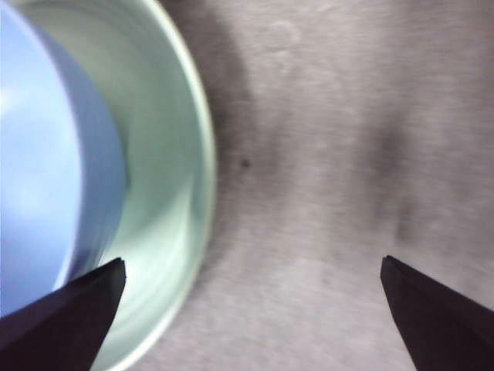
Operator: What's the along-axis gap between the gripper tips and the bowl at (x=39, y=154)? Tell me briefly.
Robot: 54 mm forward.
Operator: Is the bowl at (x=39, y=154) left or right of the robot hand? Tell me briefly.
Robot: Going by the photo, left.
Operator: quick one: wrist camera frame, up or down for the fingers to point at the bowl at (x=39, y=154)
Tell me briefly.
Robot: Looks like up.
